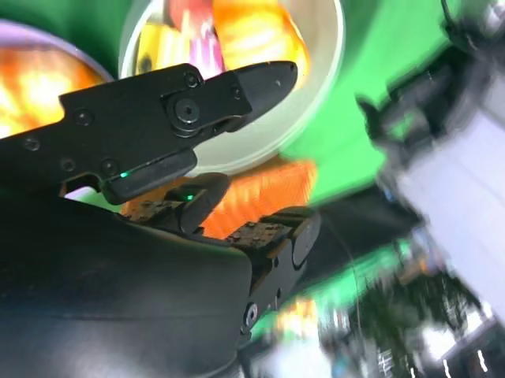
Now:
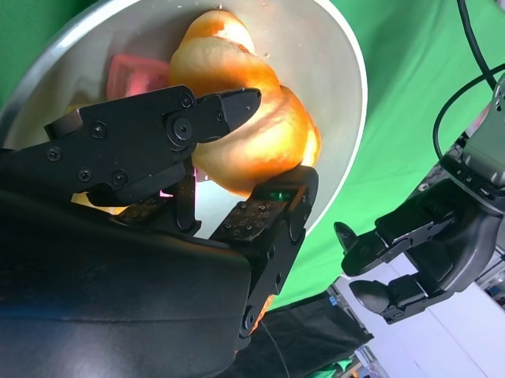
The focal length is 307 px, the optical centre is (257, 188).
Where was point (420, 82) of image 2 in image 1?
out of view
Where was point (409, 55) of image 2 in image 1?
out of view
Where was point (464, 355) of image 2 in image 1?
out of view
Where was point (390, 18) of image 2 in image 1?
out of view
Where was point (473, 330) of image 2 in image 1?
out of view
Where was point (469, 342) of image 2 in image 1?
out of view
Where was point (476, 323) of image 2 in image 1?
out of view
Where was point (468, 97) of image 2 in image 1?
out of view
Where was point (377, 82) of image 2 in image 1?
out of view
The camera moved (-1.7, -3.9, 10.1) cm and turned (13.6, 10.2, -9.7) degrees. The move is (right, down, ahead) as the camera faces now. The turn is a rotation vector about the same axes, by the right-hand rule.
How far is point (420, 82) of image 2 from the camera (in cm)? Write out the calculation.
In image 1: out of view, so can't triangulate
Estimated depth ≈ 35.2 cm
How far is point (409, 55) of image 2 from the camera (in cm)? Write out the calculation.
In image 1: out of view, so can't triangulate
Estimated depth ≈ 31.1 cm
